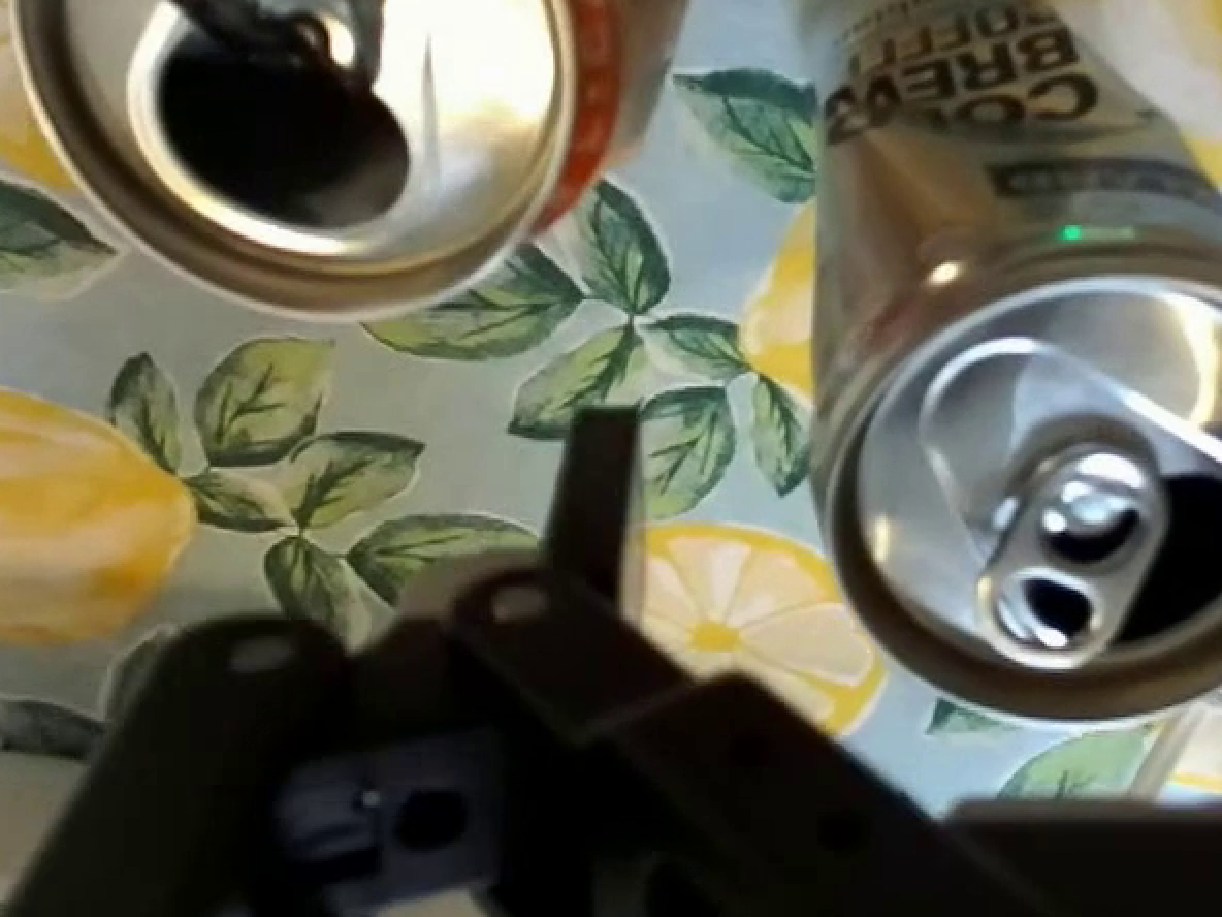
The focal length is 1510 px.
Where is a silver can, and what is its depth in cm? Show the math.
Location: (1090, 434)
Edge pixels: (815, 486), (1215, 193)
Apparent size = √((1215 − 815)² + (486 − 193)²) = 496 px
Physical size ≈ 5.0 cm
Depth = focal length × physical size ÷ apparent size = 1510 × 5.0 ÷ 496 = 15.2 cm
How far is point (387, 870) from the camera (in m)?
0.114
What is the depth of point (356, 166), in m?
0.138
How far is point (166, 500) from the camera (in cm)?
34.5
